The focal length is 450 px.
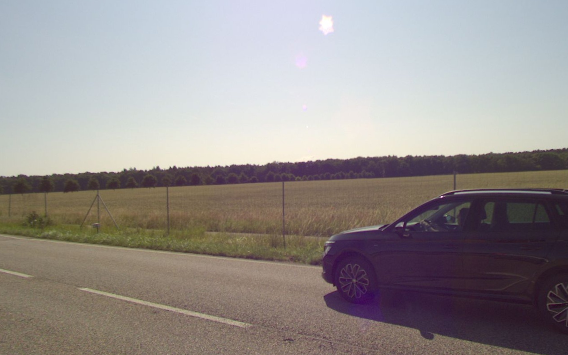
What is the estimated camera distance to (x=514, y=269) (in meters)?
4.81

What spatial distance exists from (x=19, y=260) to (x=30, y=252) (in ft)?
8.34

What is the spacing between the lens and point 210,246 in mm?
14873

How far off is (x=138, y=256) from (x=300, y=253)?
5.10 m

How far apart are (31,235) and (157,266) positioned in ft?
49.3

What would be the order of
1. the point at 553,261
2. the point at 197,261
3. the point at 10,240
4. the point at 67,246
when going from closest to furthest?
1. the point at 553,261
2. the point at 197,261
3. the point at 67,246
4. the point at 10,240

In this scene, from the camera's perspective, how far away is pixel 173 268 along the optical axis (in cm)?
1110

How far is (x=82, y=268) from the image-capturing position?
37.1 ft

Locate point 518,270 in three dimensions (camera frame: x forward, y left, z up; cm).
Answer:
(481, -263, -100)

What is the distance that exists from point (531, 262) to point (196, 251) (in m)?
9.67

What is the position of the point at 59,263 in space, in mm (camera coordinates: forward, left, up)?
(12807, 6275, -2339)

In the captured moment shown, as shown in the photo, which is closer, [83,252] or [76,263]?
[76,263]

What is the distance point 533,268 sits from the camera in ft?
15.0

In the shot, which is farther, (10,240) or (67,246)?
(10,240)

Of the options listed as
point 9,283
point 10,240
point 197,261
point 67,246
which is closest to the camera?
point 9,283

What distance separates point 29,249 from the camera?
16942 mm

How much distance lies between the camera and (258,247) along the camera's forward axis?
13001 millimetres

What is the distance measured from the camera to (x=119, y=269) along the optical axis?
11092 millimetres

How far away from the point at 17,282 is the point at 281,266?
568 cm

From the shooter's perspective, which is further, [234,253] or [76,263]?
[76,263]

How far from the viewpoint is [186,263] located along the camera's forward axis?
11.7m

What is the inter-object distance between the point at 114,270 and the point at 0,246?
423 inches

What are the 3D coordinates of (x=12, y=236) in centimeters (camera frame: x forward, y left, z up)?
(2278, 1341, -282)
